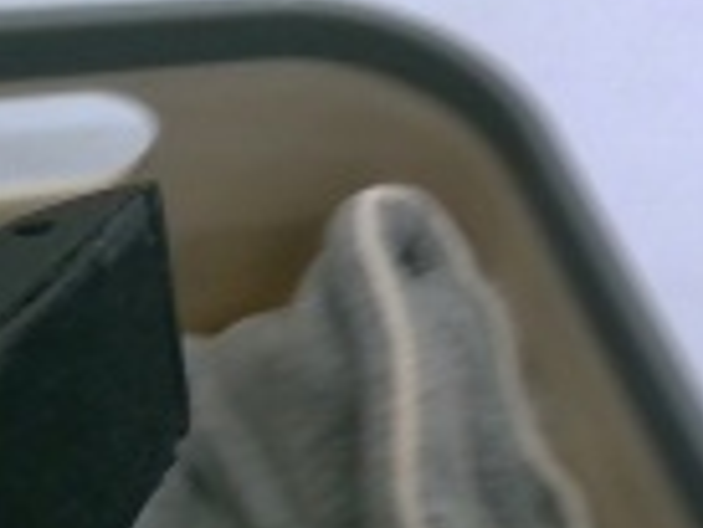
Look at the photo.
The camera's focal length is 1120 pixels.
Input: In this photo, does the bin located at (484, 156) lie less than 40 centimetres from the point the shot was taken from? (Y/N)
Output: Y
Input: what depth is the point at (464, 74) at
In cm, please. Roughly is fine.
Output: 18 centimetres
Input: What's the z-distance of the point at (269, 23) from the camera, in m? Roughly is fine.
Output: 0.19 metres
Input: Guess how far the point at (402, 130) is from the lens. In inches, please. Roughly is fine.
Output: 8 inches
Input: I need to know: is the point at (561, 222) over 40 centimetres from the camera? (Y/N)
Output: N
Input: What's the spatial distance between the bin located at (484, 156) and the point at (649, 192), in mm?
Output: 125 millimetres
